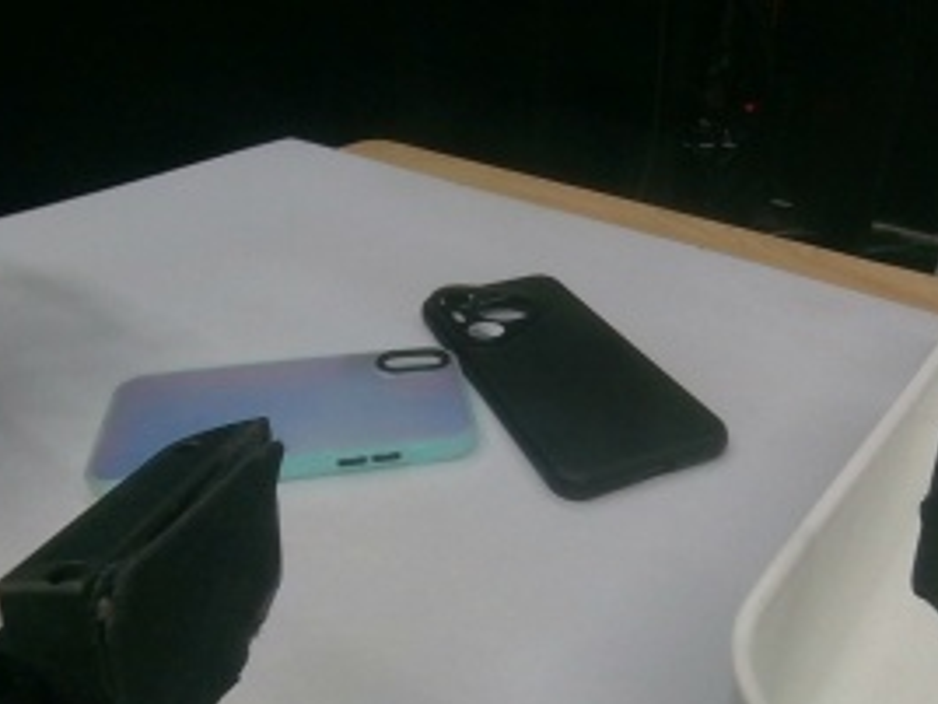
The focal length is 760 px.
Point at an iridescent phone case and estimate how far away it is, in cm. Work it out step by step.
Location: (288, 415)
Edge pixels: (96, 439), (472, 401)
Size in the image = √((472 - 96)² + (439 - 401)²) = 378 px
Physical size ≈ 15.1 cm
Distance from the camera = focal length × physical size / size in the image = 760 × 15.1 / 378 = 30.4 cm
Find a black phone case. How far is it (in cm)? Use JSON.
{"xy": [572, 380], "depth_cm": 32.5}
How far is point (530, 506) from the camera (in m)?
0.275
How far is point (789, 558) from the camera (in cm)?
12.2
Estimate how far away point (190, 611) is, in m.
0.075
